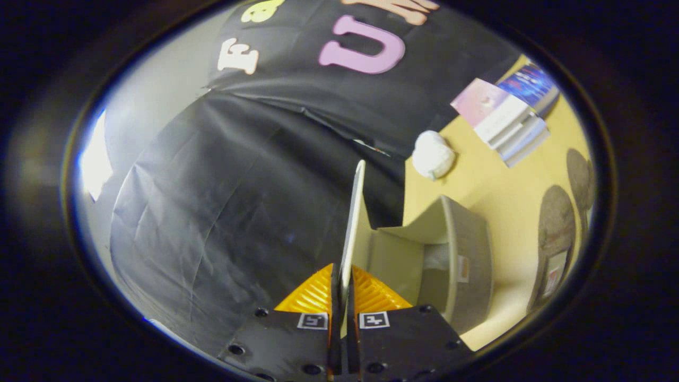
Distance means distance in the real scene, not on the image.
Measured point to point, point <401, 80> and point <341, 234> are 29 in apart.
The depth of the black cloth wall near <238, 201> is 21 in.
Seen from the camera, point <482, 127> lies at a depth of 10 in.
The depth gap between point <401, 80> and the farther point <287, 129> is 9 in.
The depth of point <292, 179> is 25 in.
